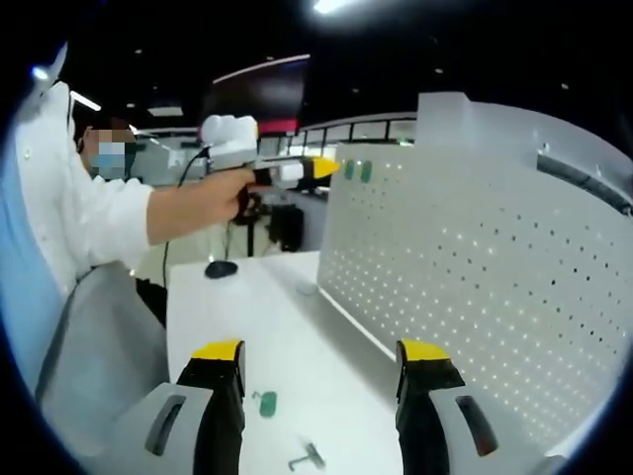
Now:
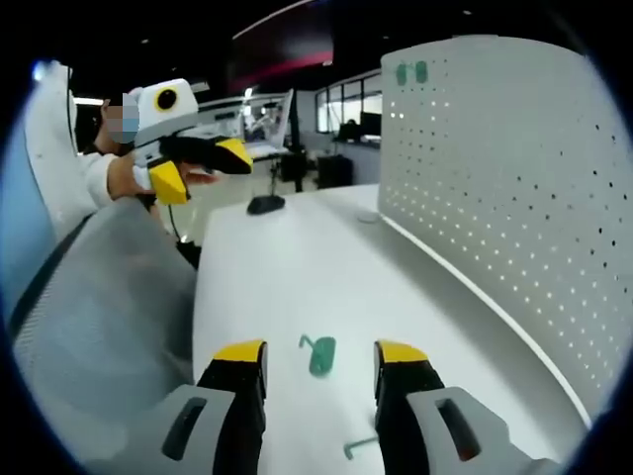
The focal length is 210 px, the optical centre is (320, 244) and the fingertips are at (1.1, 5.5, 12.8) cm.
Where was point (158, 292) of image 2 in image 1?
[139, 344]
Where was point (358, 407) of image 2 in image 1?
[295, 438]
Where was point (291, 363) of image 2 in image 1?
[246, 408]
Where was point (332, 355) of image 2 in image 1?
[275, 404]
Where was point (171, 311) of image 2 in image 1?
[150, 363]
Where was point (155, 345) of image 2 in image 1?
[139, 391]
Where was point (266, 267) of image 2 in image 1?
[223, 332]
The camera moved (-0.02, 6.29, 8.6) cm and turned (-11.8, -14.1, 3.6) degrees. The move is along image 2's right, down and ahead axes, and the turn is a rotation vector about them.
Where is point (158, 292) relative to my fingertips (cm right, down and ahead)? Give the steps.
In image 1: (139, 344)
Lens distortion: too large to triangulate
Depth by eye ≈ 21.0 cm
Right of the camera ≈ -21.2 cm
Down from the camera ≈ 6.3 cm
From the fingertips = (right, down, depth) - fingertips = (-21.2, 6.3, 21.0) - (1.1, 5.5, 12.8) = (-22.3, 0.8, 8.2) cm
Between the fingers? no
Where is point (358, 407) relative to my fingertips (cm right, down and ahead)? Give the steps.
In image 1: (295, 438)
Lens distortion: too large to triangulate
Depth by eye ≈ 14.1 cm
Right of the camera ≈ 3.3 cm
Down from the camera ≈ 14.3 cm
From the fingertips = (right, down, depth) - fingertips = (3.3, 14.3, 14.1) - (1.1, 5.5, 12.8) = (2.2, 8.8, 1.3) cm
Between the fingers? no
